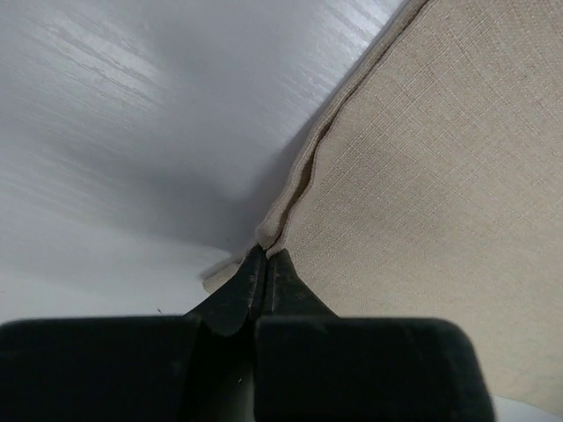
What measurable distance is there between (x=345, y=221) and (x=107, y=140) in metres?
0.093

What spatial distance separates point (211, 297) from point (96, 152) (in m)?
0.064

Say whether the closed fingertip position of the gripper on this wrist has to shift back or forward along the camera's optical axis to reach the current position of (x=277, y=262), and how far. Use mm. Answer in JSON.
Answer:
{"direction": "back", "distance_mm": 29}

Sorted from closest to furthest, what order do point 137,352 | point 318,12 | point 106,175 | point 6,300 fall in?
point 137,352
point 318,12
point 106,175
point 6,300

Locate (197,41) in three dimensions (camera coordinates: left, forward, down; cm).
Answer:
(2.5, 9.7, -5.0)

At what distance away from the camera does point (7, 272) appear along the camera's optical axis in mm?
136

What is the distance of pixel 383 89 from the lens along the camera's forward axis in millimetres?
113

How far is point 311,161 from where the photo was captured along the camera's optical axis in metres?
0.125

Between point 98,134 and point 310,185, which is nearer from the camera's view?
point 98,134

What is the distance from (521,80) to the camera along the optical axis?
11.8 centimetres

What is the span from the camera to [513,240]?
6.57 inches

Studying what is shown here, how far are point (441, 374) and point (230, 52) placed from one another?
98 mm

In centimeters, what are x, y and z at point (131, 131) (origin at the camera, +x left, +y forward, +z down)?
(4.9, 11.0, -2.7)

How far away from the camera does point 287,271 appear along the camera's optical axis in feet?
0.368

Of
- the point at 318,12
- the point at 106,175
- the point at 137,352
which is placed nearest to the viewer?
the point at 137,352

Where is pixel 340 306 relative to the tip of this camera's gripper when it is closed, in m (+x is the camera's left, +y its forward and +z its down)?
(-0.035, 0.026, 0.030)

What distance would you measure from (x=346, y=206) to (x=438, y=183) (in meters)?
0.039

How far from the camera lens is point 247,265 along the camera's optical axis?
0.119 metres

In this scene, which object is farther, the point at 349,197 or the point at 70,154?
the point at 349,197

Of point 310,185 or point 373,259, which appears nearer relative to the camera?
point 310,185

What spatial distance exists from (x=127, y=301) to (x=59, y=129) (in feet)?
0.269

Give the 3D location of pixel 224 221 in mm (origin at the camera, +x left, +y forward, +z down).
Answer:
(24, 137, 2)

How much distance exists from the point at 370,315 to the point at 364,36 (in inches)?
5.34

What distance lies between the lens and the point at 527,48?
111mm

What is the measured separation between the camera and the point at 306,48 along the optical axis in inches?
4.03

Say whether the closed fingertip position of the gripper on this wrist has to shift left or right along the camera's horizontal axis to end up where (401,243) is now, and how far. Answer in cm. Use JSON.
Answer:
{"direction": "right", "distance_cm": 5.9}

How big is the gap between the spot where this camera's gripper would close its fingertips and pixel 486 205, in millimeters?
97
